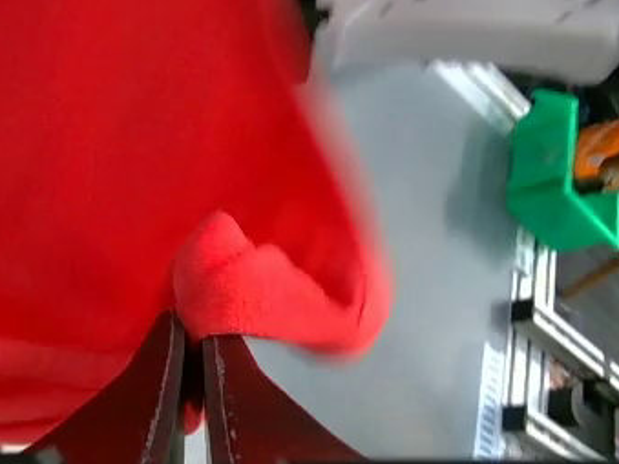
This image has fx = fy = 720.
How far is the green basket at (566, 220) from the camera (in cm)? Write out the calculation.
Actual size: about 18.2 cm
Edge pixels: (565, 95), (565, 249)
Apparent size = 249 - 95 = 154 px
Distance = focal length * actual size / apparent size = 720 * 18.2 / 154 = 85.1 cm
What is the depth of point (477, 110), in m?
0.853
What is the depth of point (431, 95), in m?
0.797
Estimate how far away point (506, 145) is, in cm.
87.8
